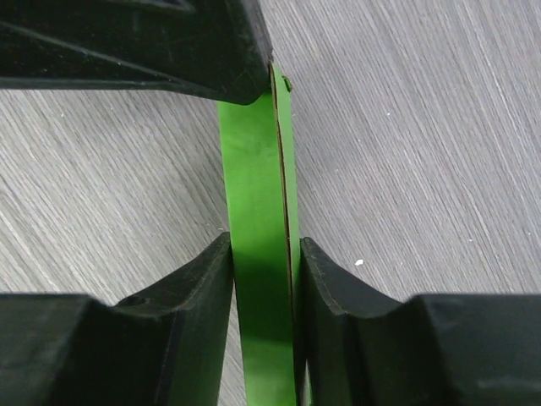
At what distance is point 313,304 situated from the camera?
102 millimetres

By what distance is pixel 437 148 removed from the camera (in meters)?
0.22

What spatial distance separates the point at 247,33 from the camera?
0.08 metres

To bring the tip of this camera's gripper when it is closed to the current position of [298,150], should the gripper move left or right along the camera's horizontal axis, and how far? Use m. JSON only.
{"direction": "right", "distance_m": 0.019}

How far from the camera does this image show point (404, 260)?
0.22 metres

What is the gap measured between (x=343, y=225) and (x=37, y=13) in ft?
0.59

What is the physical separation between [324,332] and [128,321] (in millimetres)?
54

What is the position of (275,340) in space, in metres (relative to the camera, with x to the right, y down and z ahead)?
(0.001, 0.049, 0.118)

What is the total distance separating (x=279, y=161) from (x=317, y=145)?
98 millimetres

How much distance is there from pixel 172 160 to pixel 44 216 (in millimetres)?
74

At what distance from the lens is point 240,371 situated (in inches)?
8.16

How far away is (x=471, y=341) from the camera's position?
0.03 metres

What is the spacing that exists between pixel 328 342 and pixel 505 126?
22.4 centimetres

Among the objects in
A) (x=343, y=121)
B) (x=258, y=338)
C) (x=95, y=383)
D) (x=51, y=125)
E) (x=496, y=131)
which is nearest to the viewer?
(x=95, y=383)

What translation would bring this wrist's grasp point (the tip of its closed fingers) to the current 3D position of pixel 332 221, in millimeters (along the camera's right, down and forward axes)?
(41, -6, 58)

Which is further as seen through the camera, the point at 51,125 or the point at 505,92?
the point at 505,92

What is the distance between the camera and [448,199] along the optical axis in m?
0.22

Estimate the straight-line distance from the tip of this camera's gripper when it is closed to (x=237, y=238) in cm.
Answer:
3.5

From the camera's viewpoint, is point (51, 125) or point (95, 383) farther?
point (51, 125)

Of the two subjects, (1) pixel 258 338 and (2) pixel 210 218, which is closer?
(1) pixel 258 338

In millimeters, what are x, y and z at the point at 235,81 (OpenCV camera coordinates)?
(-10, -33, 90)

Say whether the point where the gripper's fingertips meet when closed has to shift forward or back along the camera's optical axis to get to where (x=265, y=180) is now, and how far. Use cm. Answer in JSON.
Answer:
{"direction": "back", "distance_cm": 3.9}

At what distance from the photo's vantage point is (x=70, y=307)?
3.5 centimetres

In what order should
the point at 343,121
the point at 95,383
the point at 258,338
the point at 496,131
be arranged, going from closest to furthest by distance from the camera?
the point at 95,383 → the point at 258,338 → the point at 343,121 → the point at 496,131

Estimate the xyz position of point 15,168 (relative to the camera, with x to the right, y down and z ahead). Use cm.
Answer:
(-13.5, -1.8, 17.2)

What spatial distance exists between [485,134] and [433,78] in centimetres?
5.4

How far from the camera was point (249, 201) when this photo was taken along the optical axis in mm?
113
